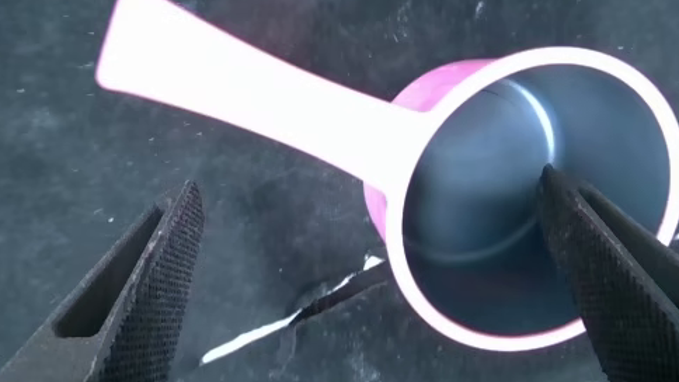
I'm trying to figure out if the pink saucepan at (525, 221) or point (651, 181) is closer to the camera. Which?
Point (651, 181).
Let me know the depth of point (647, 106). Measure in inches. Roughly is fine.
5 inches.
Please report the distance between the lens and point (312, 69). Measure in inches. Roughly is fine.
6 inches.
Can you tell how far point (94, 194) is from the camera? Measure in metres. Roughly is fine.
0.16 metres.
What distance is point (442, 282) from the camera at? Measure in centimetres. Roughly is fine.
16 centimetres.
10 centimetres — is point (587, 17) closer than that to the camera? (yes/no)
No.
